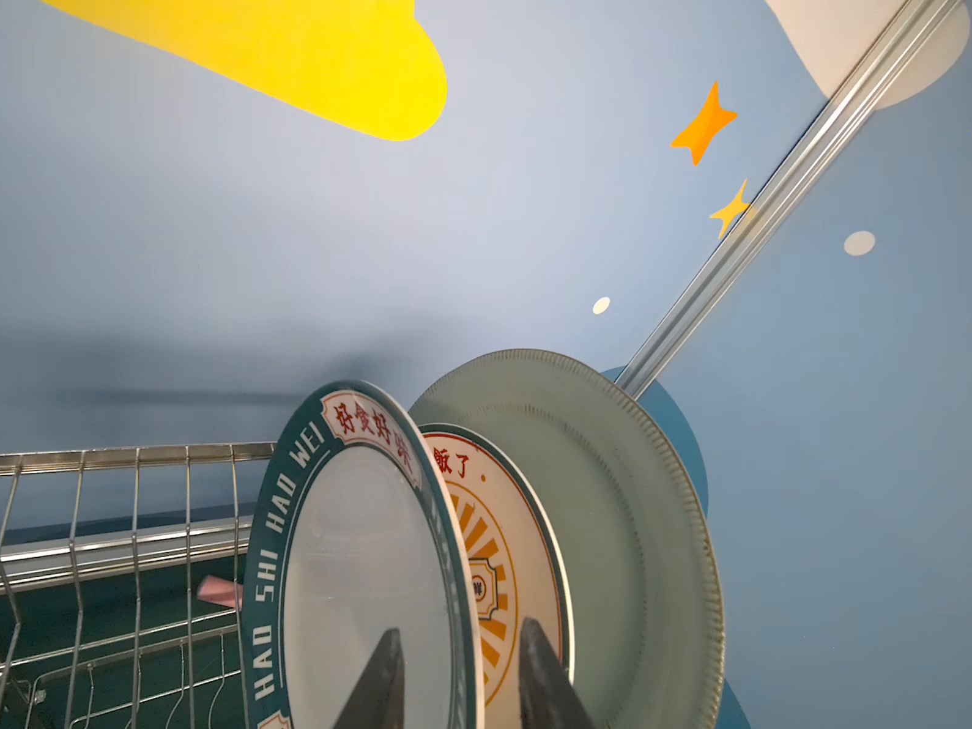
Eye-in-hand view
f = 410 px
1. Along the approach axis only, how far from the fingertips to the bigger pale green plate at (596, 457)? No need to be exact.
10 centimeters
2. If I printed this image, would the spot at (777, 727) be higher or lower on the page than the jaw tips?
lower
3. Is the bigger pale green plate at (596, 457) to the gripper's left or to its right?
right
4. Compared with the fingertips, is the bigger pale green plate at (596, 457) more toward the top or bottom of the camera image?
top
